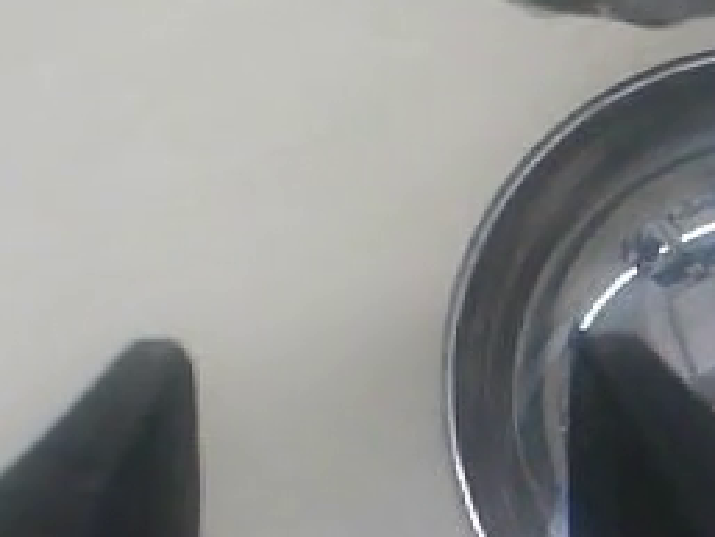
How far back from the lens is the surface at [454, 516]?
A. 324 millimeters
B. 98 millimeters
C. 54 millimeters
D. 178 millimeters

A

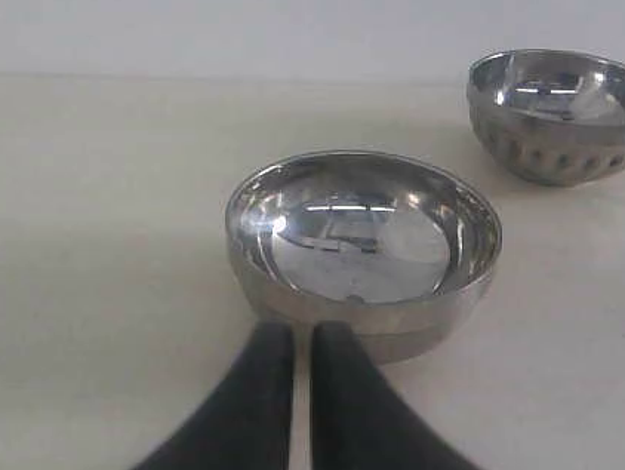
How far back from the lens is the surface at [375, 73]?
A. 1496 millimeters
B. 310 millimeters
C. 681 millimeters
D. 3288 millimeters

C

